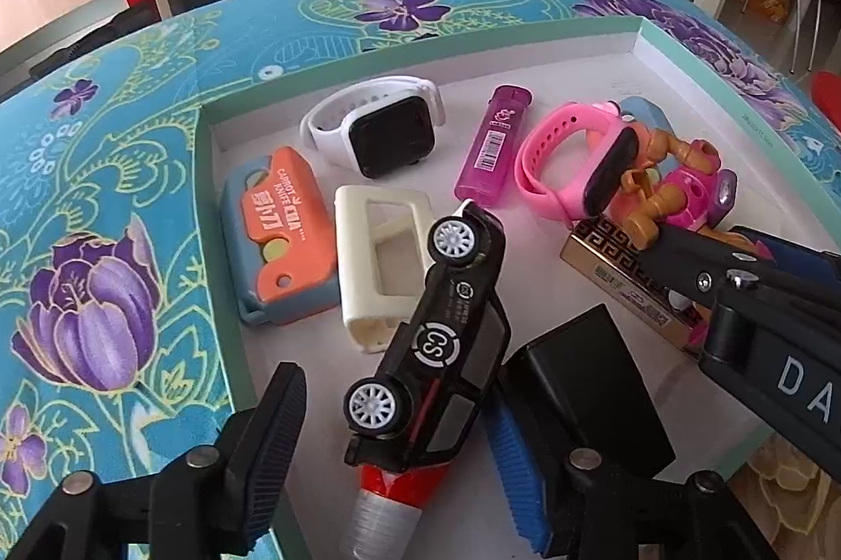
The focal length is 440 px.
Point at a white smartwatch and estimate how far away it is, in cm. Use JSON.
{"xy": [375, 127], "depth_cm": 17.4}
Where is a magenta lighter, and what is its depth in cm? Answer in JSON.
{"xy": [486, 169], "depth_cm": 18.0}
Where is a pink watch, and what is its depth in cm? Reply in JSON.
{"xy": [585, 197], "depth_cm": 14.6}
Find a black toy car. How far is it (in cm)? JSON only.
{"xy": [410, 416], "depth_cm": 9.2}
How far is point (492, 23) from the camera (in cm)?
26.7
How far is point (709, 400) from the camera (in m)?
0.131
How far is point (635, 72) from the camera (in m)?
0.241
